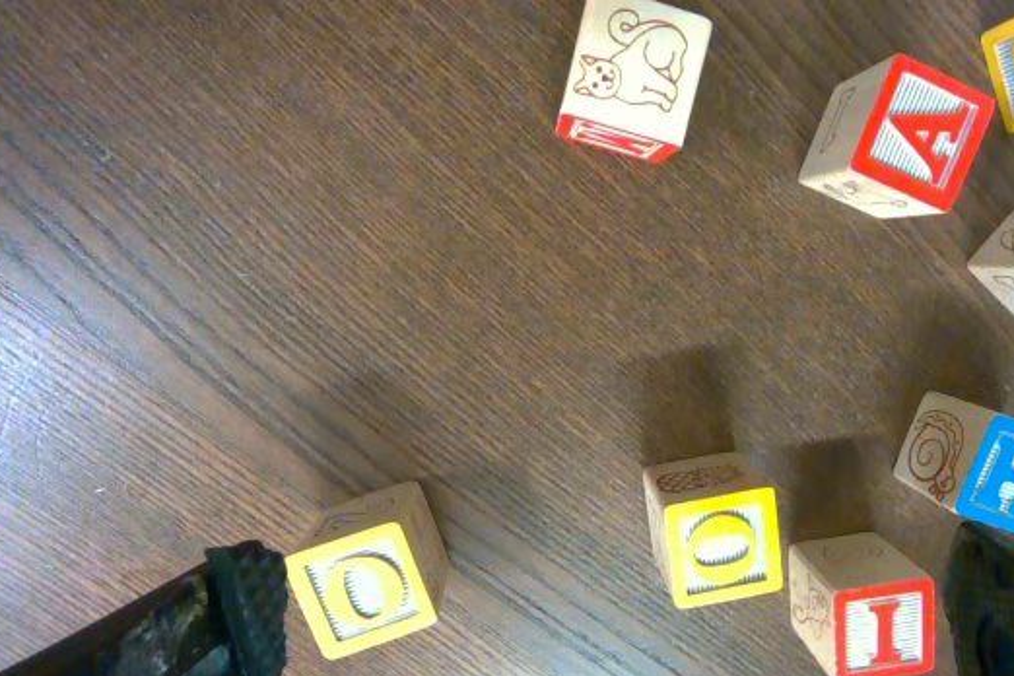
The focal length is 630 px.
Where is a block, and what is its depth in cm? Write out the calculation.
Location: (368, 564)
Opposite edges: (343, 506), (395, 638)
Apparent size = √((395 − 343)² + (638 − 506)²) = 142 px
Physical size ≈ 3.9 cm
Depth = focal length × physical size / apparent size = 630 × 3.9 / 142 = 17.3 cm
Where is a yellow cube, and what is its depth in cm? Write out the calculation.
Location: (713, 515)
Opposite edges: (703, 459), (728, 600)
Apparent size = √((728 − 703)² + (600 − 459)²) = 143 px
Physical size ≈ 4.0 cm
Depth = focal length × physical size / apparent size = 630 × 4.0 / 143 = 17.6 cm
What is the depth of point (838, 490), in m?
0.20
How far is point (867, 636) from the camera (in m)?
0.17
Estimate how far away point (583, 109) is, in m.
0.15
